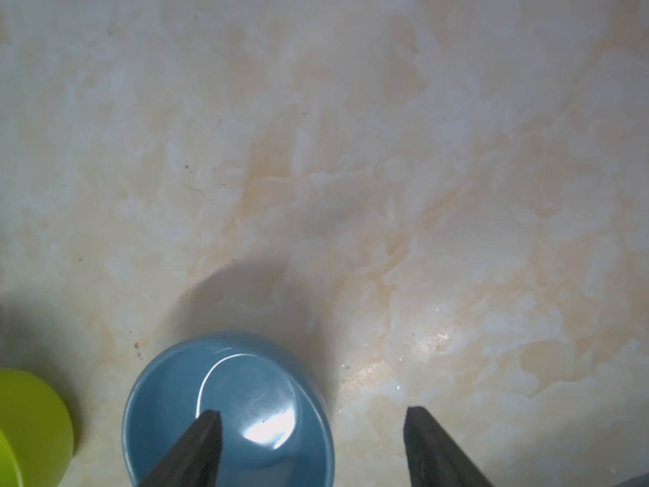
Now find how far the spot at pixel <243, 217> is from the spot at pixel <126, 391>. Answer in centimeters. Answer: 14.4cm
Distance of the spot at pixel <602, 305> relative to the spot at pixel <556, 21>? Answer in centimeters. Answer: 13.8cm
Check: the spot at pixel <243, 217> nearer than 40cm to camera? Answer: yes
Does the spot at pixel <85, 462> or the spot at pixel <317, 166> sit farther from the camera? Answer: the spot at pixel <85, 462>
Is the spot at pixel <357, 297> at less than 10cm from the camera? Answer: no
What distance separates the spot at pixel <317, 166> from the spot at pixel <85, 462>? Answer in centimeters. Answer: 26.4cm
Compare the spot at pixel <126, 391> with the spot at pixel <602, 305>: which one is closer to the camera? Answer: the spot at pixel <602, 305>
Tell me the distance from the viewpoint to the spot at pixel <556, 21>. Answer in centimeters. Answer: 14.8cm
